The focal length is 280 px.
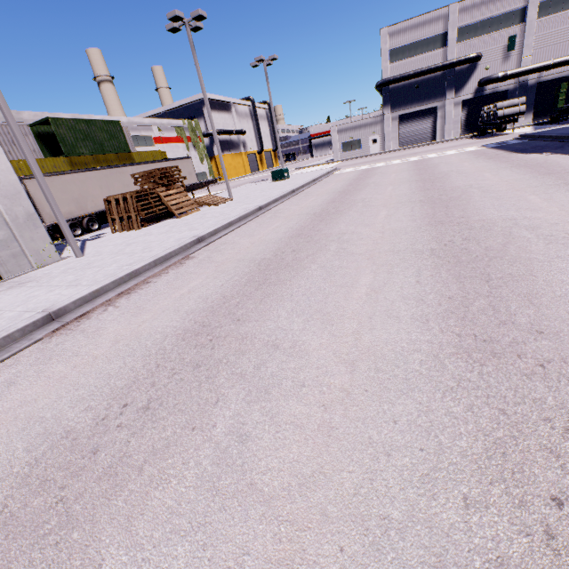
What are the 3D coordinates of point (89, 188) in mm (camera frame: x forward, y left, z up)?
(19203, 13172, 6451)

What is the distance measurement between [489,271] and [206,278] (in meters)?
5.43

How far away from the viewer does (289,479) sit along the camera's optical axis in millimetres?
2135

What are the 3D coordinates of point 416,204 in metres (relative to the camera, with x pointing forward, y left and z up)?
(9.26, -4.30, 2.59)

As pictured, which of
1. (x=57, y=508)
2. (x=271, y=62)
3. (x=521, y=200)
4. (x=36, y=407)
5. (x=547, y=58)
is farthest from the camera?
(x=547, y=58)

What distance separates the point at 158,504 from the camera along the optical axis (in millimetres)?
2150

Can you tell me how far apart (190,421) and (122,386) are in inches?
51.6

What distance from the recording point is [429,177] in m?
13.9

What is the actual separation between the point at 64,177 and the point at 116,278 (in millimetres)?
15880

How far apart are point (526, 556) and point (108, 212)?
17700mm

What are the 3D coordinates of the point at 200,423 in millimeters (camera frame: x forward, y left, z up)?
(2775, 820, -1357)

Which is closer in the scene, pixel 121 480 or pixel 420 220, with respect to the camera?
pixel 121 480

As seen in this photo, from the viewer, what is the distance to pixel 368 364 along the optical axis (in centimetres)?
308

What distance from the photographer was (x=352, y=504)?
191cm

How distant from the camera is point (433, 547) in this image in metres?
1.64

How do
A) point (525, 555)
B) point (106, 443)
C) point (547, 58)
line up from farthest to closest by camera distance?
point (547, 58) → point (106, 443) → point (525, 555)

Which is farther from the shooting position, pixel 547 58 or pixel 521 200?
pixel 547 58

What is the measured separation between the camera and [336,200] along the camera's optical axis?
1291 cm

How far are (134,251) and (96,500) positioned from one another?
8.78 meters

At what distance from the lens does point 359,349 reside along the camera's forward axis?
3.32 metres

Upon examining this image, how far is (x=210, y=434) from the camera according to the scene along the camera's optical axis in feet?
8.66

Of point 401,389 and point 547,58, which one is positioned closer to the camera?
point 401,389

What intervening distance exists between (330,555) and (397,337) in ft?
7.35
